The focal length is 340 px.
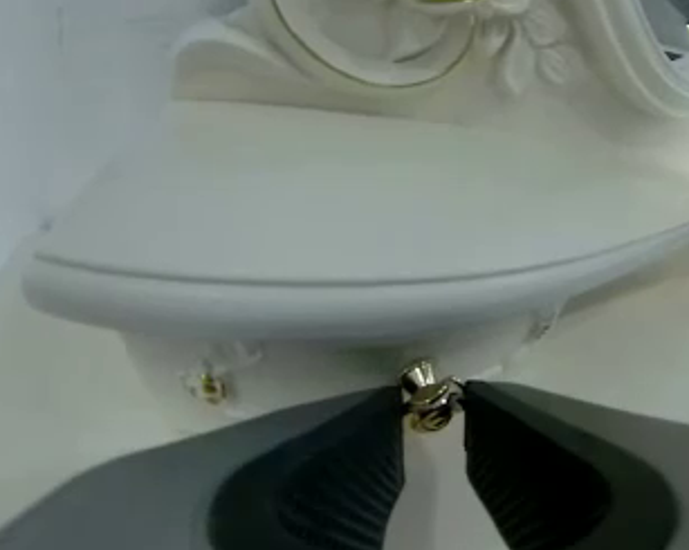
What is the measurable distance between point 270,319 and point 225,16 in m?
0.146

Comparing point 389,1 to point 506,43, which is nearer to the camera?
point 389,1

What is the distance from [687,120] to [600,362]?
28.2 centimetres

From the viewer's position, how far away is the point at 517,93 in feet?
0.576

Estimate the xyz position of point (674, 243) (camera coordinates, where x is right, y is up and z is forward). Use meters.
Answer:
(0.165, 0.011, 0.121)

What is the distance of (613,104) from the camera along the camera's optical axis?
0.628 feet

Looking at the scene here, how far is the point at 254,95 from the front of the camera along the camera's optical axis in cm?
15.4

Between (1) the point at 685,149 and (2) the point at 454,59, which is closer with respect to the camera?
(2) the point at 454,59

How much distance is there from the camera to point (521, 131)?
19.1cm

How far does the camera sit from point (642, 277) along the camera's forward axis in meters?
0.253

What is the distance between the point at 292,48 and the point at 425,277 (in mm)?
132

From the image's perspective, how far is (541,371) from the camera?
6.68 inches

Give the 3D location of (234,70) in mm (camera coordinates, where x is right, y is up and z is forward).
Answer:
(-56, 95, 145)

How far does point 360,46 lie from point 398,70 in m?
0.025

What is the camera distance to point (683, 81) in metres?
0.178

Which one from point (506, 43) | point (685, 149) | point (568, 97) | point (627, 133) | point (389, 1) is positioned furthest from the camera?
point (685, 149)

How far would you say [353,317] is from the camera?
0.081 meters
